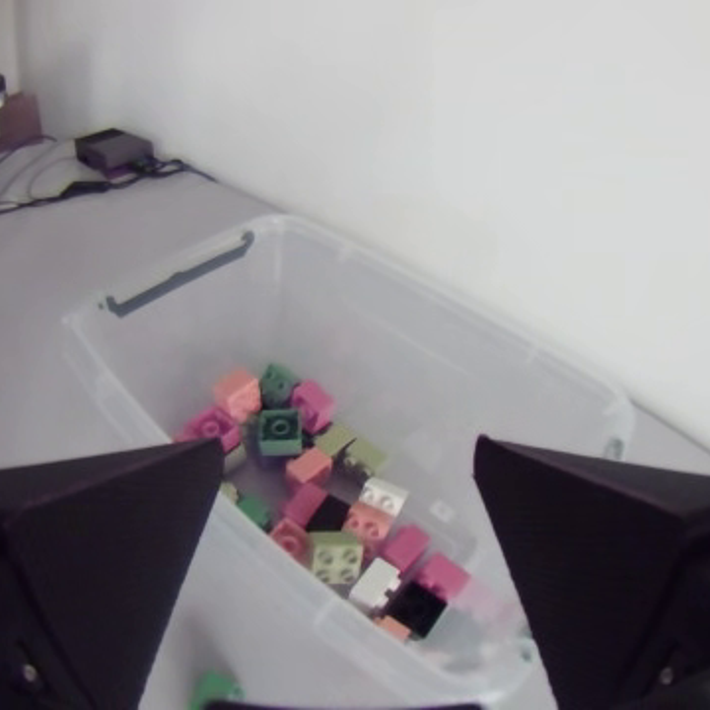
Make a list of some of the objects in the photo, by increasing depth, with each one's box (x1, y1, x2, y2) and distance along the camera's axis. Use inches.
light green toy block: [310, 531, 363, 584], 10.3 in
pink toy block: [414, 554, 469, 602], 10.6 in
pink toy block: [270, 519, 310, 564], 11.2 in
pink toy block: [381, 525, 430, 572], 11.3 in
pink toy block: [343, 503, 392, 560], 11.7 in
pink toy block: [282, 483, 327, 529], 11.8 in
clear plastic bin: [65, 217, 633, 702], 11.9 in
pink toy block: [286, 448, 333, 489], 13.0 in
pink toy block: [213, 369, 262, 424], 13.2 in
pink toy block: [178, 406, 241, 454], 13.4 in
light green toy block: [341, 438, 389, 481], 13.5 in
pink toy block: [290, 381, 335, 434], 13.8 in
light green toy block: [314, 422, 357, 460], 14.0 in

